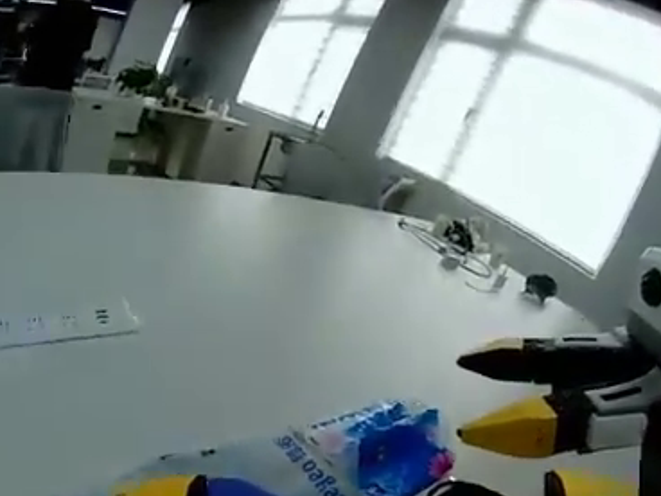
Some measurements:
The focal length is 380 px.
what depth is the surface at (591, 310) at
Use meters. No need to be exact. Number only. 1.7
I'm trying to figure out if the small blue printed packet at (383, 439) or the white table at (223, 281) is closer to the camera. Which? small blue printed packet
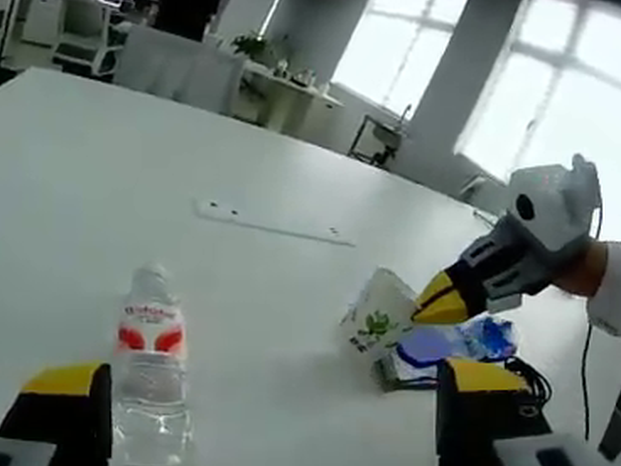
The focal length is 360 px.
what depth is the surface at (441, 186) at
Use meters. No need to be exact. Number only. 2.9
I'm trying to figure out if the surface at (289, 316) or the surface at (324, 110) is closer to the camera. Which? surface at (289, 316)
